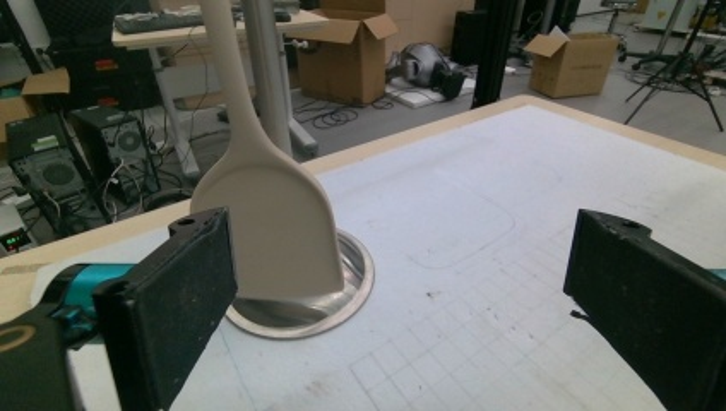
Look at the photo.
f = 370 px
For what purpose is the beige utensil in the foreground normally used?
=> Turning or stirring food
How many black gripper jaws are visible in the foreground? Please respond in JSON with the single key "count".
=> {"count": 2}
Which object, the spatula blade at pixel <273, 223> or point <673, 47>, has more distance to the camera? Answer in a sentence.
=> Out of the spatula blade at pixel <273, 223> and point <673, 47>, the one further from the camera is point <673, 47>.
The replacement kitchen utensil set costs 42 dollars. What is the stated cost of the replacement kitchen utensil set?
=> The replacement kitchen utensil set costs 42 dollars.
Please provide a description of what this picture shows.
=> A beige spatula stands with its blade over a round metal object on a white-covered table, between two black gripper jaws, with cardboard boxes and computer equipment in the room behind.
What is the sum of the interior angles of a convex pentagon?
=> The interior angles of a convex pentagon sum to 540 degrees.
